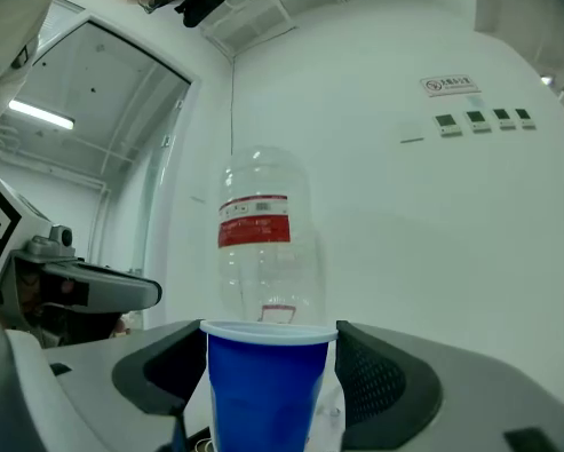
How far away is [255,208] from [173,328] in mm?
291

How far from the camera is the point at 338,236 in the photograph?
55.7 centimetres

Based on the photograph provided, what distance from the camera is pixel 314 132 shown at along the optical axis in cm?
69.3

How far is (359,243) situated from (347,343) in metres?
0.498

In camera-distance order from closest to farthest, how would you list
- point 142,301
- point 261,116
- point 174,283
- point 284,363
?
point 284,363
point 142,301
point 174,283
point 261,116

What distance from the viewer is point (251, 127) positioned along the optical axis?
0.901 meters

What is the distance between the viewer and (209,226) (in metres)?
0.861

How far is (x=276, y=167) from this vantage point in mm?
382

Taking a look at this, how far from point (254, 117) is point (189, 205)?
62.0 cm

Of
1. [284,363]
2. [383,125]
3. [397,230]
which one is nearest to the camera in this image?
[284,363]

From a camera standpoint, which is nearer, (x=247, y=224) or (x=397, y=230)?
(x=247, y=224)

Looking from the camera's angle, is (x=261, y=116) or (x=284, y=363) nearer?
(x=284, y=363)

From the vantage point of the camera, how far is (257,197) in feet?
1.141

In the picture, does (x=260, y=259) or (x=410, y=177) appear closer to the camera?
(x=260, y=259)

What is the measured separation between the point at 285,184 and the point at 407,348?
354mm

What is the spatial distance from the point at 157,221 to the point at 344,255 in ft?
2.545

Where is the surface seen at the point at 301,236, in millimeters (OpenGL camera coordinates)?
(42, -22, -370)

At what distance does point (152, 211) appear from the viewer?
0.653m

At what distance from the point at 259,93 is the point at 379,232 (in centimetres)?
107.3

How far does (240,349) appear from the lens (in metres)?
0.058

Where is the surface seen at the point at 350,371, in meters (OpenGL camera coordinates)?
(0.033, -0.065, -0.061)

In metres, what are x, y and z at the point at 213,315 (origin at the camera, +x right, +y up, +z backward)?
(-0.330, -0.432, -0.734)

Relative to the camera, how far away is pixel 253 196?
0.350 meters
